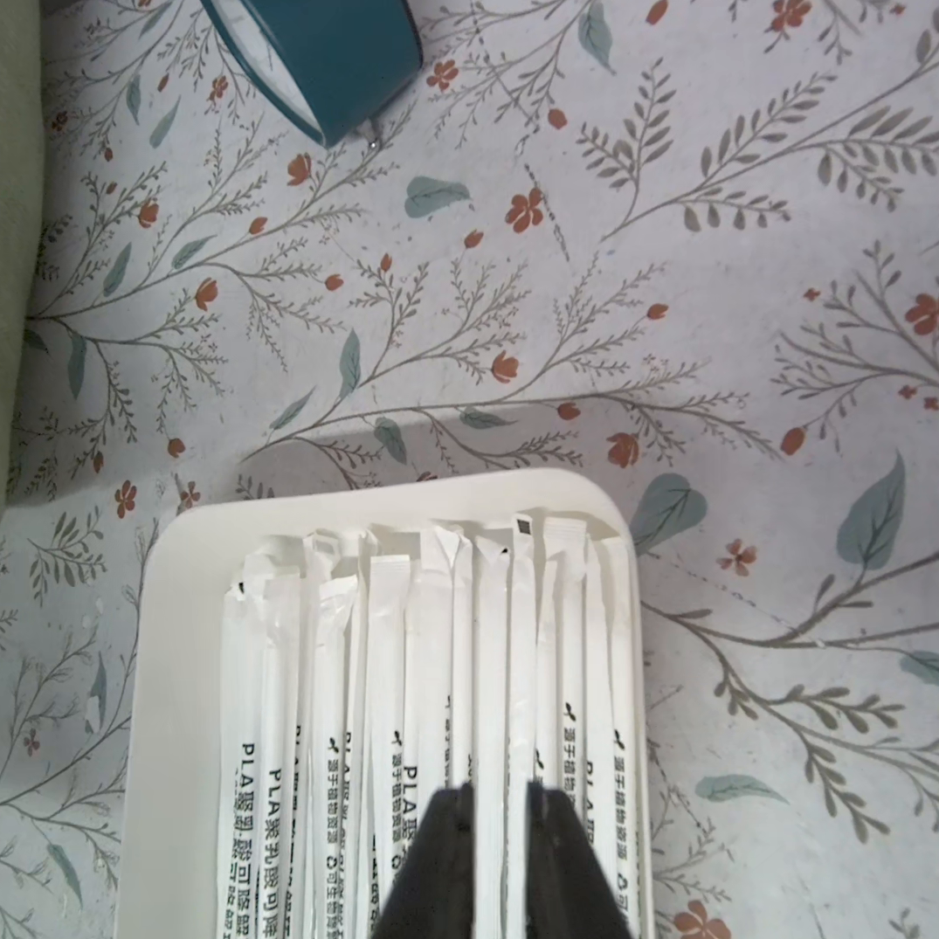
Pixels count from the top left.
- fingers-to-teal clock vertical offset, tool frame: up: 12.9 cm
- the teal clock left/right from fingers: left: 6.6 cm
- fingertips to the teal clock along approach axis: 20.2 cm
